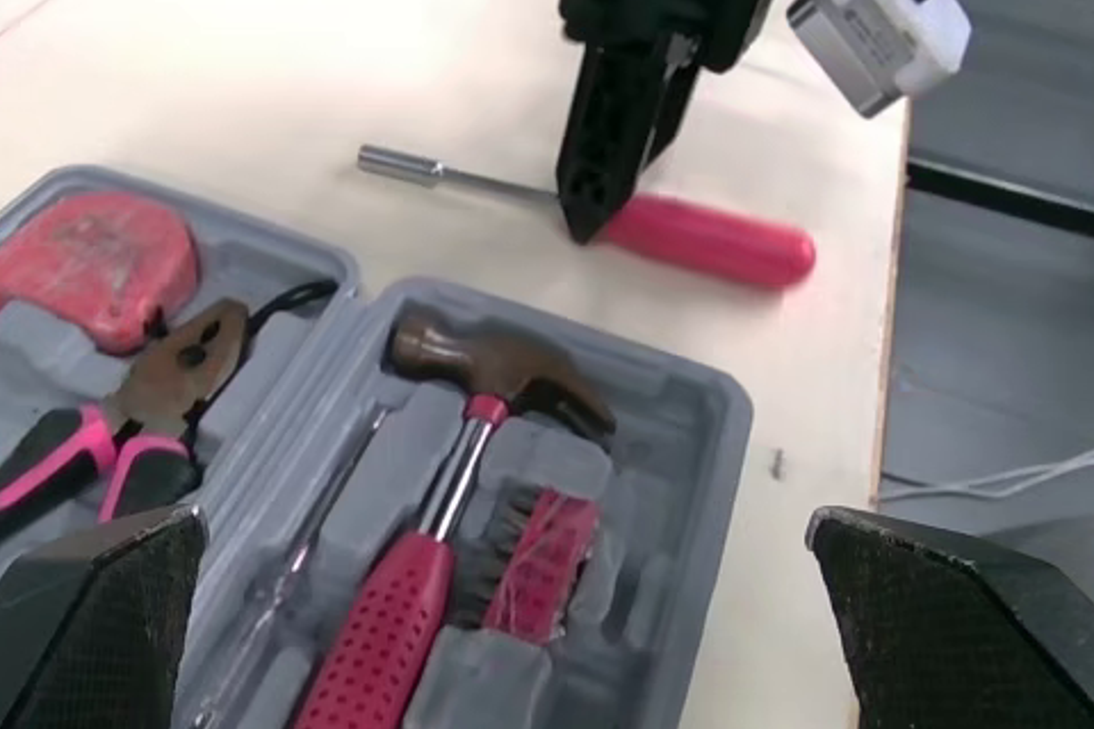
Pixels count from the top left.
Point to the pink tape measure, then give the depth in mm. Return JSON. Answer: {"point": [85, 256], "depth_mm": 281}
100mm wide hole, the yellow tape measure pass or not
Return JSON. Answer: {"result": null}
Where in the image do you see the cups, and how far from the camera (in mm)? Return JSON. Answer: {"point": null, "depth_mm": null}
Let me know the depth of the tool case near (691, 488). Use mm. A rough figure will do. Return JSON. Answer: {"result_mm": 258}
Find the hammer and give the pixel. Return JSON. Answer: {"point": [422, 579]}
At which pixel can you see the pink-handled pliers, and how far away, in mm? Return JSON. Answer: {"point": [58, 477], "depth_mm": 236}
